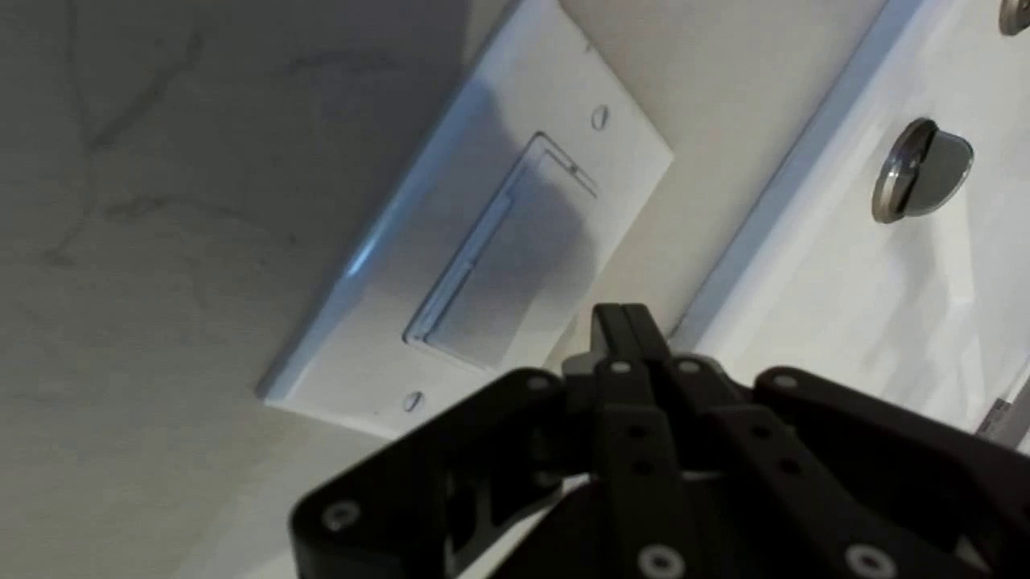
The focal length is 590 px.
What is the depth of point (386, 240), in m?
0.14
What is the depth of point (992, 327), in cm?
72.3
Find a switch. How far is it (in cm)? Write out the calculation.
Pixel: (482, 290)
Opposite edges: (364, 431), (606, 67)
Size in the image = sqrt((606 - 364)**2 + (431 - 67)**2) = 437 px
Real size ~ 12.2 cm
Depth = focal length * real size / size in the image = 590 * 12.2 / 437 = 16.5 cm
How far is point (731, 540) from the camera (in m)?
0.08
